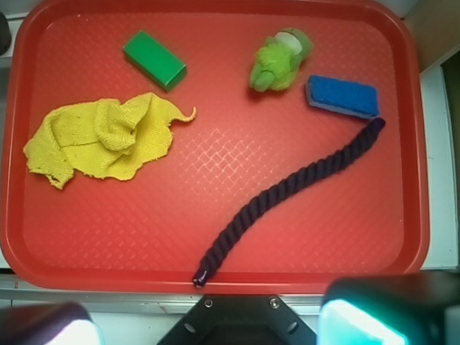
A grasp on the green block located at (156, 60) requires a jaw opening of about 0.030 m.
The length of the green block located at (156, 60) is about 0.063 m.
